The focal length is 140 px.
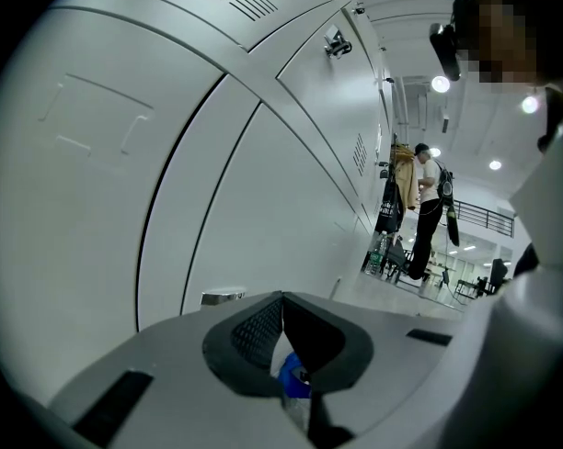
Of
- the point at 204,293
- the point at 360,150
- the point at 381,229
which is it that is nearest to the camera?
the point at 204,293

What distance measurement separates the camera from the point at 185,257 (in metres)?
0.08

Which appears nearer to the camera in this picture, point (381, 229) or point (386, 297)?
point (386, 297)

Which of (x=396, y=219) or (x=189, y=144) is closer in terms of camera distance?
(x=189, y=144)

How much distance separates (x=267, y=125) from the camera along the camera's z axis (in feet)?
0.30

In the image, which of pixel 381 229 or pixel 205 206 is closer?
pixel 205 206

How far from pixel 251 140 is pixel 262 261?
0.10m

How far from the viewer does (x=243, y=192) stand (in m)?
0.09

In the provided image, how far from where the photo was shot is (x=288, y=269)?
0.15 metres

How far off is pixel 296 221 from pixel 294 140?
0.262 ft

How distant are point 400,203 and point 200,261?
151.2cm

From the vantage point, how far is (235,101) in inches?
2.77

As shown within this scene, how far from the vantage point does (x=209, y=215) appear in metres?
0.08

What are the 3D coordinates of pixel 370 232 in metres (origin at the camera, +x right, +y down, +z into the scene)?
(0.323, 0.031, 0.455)

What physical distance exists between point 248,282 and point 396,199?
1.39 m

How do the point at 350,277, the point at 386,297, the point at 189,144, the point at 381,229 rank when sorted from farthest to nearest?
the point at 381,229 → the point at 386,297 → the point at 350,277 → the point at 189,144

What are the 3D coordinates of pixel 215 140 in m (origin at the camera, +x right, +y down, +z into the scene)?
(-0.040, -0.051, 0.072)

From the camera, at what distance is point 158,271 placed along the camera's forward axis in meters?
0.07

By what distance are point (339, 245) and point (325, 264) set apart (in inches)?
2.14

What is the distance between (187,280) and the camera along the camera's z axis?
0.08 meters

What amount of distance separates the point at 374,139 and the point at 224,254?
431 mm

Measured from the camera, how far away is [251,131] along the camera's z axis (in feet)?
0.28

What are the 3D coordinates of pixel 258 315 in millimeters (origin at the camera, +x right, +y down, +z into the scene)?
(-14, 55, 74)
